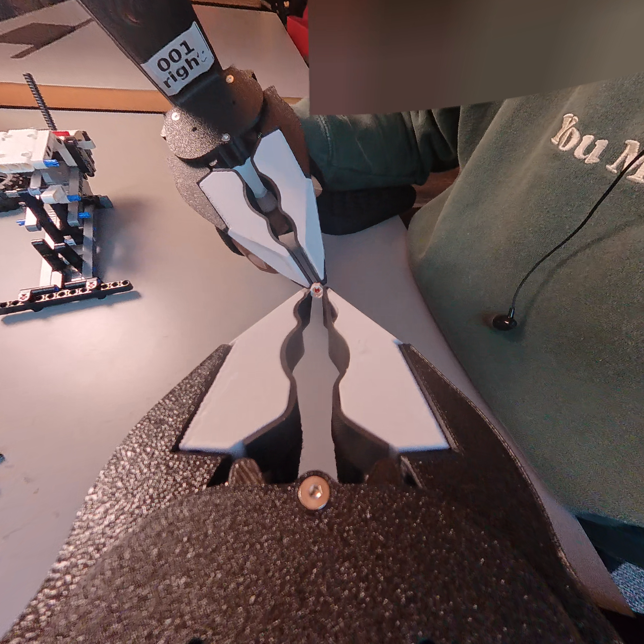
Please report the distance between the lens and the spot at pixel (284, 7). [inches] About 92.7 inches
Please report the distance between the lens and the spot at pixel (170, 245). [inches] About 11.8 inches
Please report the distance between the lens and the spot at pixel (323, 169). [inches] About 12.7 inches
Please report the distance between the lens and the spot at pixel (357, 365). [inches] About 3.5 inches
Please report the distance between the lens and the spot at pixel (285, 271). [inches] About 6.6 inches
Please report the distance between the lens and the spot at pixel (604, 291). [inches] About 5.9 inches
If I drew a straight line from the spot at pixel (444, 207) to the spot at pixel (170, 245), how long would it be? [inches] About 11.5 inches
